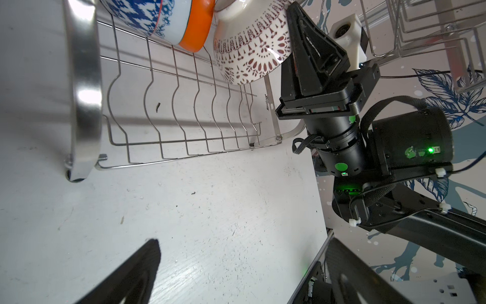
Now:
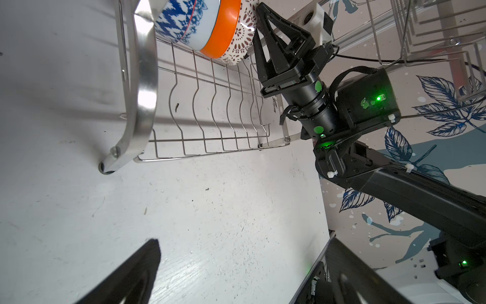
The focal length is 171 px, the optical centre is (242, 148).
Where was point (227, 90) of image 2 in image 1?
[213, 87]
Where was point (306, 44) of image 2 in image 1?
moved
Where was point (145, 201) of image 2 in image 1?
[122, 209]
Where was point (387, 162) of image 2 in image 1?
moved
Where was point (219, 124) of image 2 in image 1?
[204, 124]
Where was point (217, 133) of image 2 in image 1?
[202, 134]
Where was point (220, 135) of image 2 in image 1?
[204, 136]
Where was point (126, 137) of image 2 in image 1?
[72, 144]
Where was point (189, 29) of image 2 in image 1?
[161, 19]
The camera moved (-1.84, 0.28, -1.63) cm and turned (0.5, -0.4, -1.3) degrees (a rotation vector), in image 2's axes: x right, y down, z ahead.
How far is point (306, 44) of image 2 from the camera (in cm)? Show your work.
Match in image 1: it moved, so can't triangulate
Estimated depth ~ 22.5 cm
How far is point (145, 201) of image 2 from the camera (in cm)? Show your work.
Match in image 1: (122, 209)
Lens distortion: small
Without the rotation = (122, 209) rotated by (-0.5, 0.4, 1.3) degrees = (122, 208)
Shift in x = 122 - 145 = -23 px
Pixels from centre = 122 - 242 = -120 px
Depth = (focal length * move right - pixels from centre * move ahead) / shift = (171 * (-1.84) - (-120) * (-1.63)) / (-23) = (-314.64 - 195.6) / (-23) = -510.24 / (-23) = 22.2 cm
